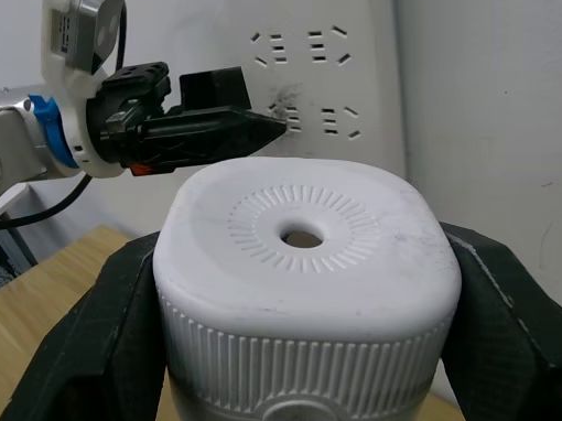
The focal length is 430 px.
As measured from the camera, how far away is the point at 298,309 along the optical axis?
65 mm

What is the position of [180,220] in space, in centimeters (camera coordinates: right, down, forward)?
(-2.0, 0.2, 8.3)

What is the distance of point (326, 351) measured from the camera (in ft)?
0.21

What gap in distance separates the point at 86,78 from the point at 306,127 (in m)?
0.13

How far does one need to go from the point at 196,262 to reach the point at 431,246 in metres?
0.04

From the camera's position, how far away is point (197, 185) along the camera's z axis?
0.10 m

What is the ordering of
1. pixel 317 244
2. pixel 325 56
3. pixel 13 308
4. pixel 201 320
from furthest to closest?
1. pixel 13 308
2. pixel 325 56
3. pixel 317 244
4. pixel 201 320

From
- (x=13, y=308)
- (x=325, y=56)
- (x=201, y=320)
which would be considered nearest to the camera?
(x=201, y=320)

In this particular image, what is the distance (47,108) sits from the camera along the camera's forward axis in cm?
24.2

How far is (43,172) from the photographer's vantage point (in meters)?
0.27

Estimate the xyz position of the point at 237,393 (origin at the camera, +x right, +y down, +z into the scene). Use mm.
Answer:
(-7, 30, 71)

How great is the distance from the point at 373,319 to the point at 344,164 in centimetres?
5.3

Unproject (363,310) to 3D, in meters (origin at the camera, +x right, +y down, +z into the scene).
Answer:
(0.012, 0.015, 0.066)

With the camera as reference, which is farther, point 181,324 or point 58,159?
point 58,159

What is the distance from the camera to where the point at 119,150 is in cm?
24.6

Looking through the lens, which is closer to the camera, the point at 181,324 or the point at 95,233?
the point at 181,324

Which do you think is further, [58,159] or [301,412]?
[58,159]

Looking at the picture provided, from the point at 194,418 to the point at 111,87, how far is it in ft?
0.71

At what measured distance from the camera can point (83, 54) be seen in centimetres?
21.5

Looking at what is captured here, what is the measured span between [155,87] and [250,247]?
20.5 cm

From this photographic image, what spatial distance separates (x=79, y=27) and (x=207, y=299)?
7.69 inches

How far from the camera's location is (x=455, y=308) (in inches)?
2.92

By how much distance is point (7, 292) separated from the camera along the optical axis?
673mm
